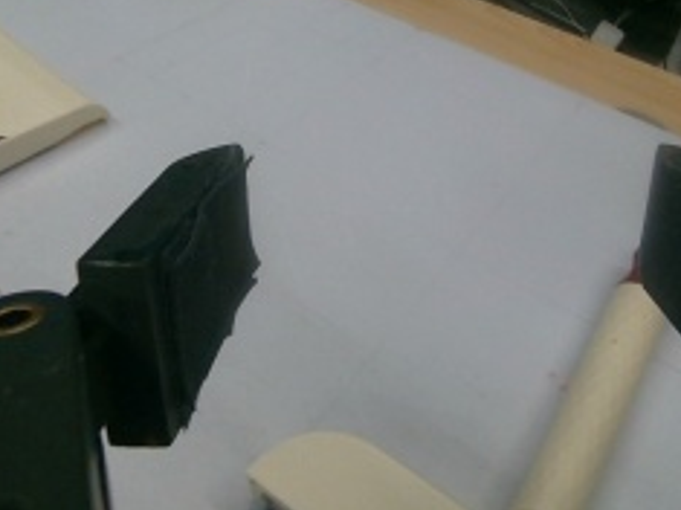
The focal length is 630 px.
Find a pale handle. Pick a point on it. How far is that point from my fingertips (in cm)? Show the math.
Where the fingertips would meet: at (445, 204), depth ~ 11.2 cm
Pale handle: at (560, 479), depth ~ 19.9 cm
Forward = object depth - fingertip depth = 19.9 - 11.2 = 8.7 cm
Right of the fingertips ~ 4.3 cm
Down from the fingertips ~ 9.2 cm
Straight-line distance = sqrt(forward**2 + right**2 + down**2) = sqrt(8.7**2 + 4.3**2 + 9.2**2) = 13.4 cm
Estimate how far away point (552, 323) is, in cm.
26.2
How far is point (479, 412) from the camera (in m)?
0.232
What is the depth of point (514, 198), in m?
0.313
